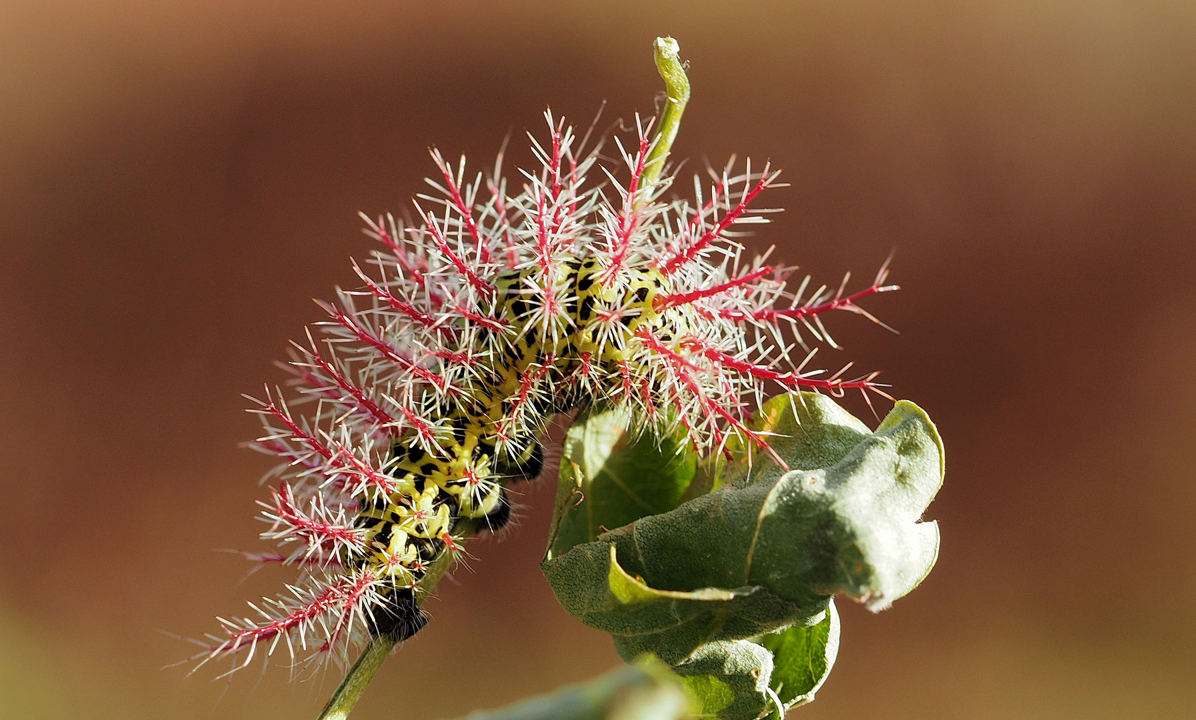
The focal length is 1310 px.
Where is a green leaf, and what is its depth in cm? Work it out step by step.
Location: (768, 542)
Edges: (578, 617), (940, 474)
Size in the image = √((940 − 578)² + (617 − 474)²) = 389 px
Actual size ≈ 2.9 cm
Depth = focal length × actual size ÷ size in the image = 1310 × 2.9 ÷ 389 = 9.8 cm
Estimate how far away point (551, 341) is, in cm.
12.0
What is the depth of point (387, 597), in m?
0.125
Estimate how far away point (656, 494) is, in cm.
11.9
